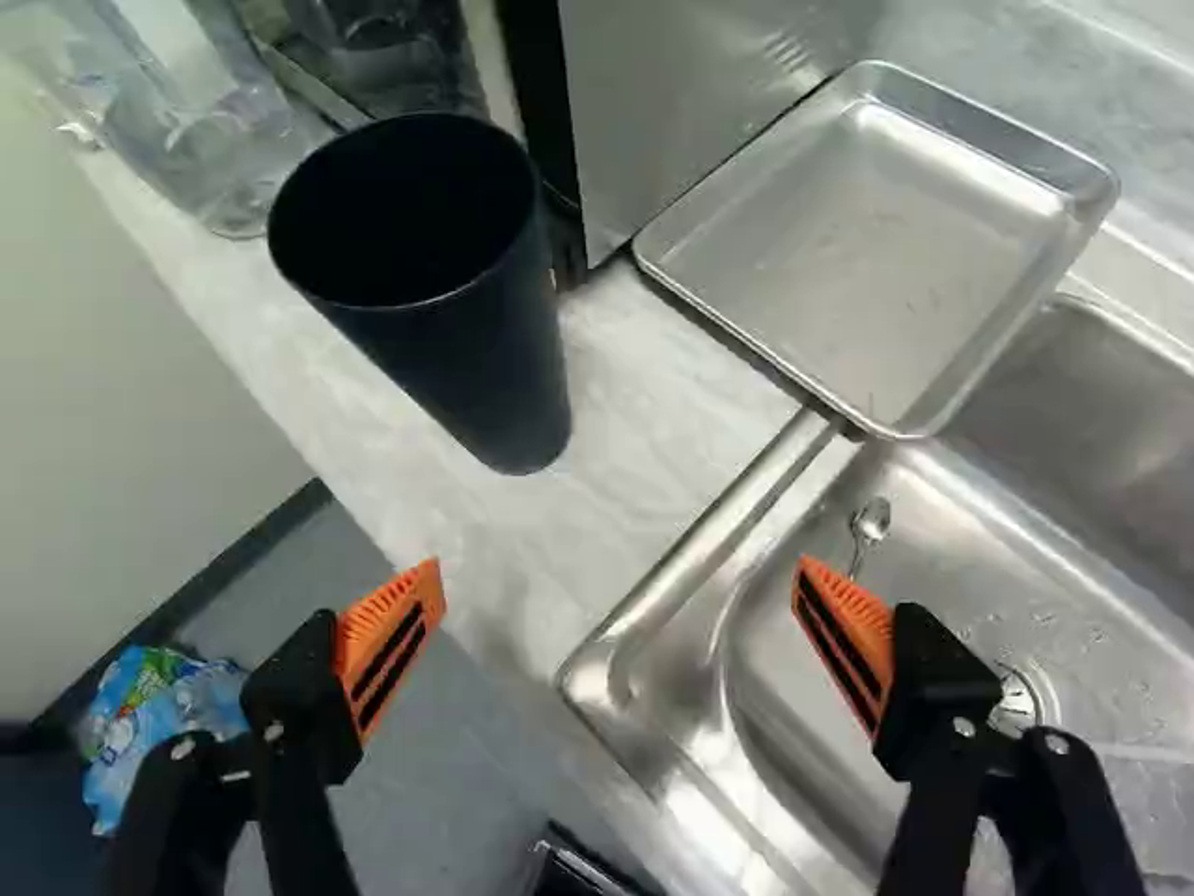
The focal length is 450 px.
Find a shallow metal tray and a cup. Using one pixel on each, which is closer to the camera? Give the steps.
Shallow metal tray: pixel (868, 234), depth ≈ 34.6 cm
Cup: pixel (489, 364), depth ≈ 16.8 cm
Depths: 16.8 < 34.6
Closer to the camera: cup
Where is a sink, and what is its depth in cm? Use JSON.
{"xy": [694, 547], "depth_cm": 26.7}
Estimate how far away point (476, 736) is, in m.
0.983
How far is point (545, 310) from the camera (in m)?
0.178
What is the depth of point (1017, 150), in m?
0.356
